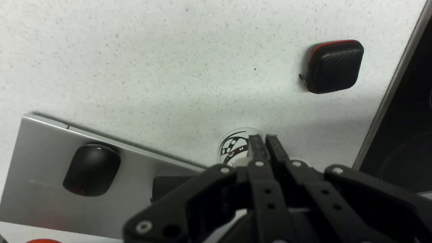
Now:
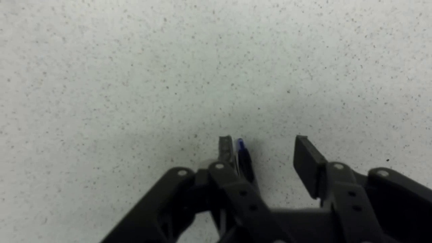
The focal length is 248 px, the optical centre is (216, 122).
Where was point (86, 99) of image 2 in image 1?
out of view
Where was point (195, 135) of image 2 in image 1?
[116, 35]
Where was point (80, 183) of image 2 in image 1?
[26, 62]
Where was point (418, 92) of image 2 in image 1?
[280, 22]
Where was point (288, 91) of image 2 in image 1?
[186, 9]
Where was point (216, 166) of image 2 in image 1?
on the gripper
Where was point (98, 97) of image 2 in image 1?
out of view
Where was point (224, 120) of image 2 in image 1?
[138, 25]
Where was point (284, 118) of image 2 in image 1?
[183, 30]
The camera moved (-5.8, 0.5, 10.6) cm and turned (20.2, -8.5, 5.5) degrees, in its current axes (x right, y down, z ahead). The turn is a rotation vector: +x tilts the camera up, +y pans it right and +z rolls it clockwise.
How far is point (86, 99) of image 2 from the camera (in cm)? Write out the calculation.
In image 1: out of view, so can't triangulate
Depth: about 20.3 cm
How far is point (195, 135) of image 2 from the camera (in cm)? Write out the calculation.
In image 1: (116, 35)
Lens distortion: small
Without the rotation = (116, 35) rotated by (-20.2, 8.5, -5.5) degrees = (158, 135)
Parallax in x = 158 - 195 = -37 px
Pixels from centre = 158 - 216 = -58 px
Depth = (focal length * move right - pixels from centre * move ahead) / parallax = (248 * (-5.8) - (-58) * 10.6) / (-37) = (-1438.4 - (-614.8)) / (-37) = -823.6 / (-37) = 22.3 cm
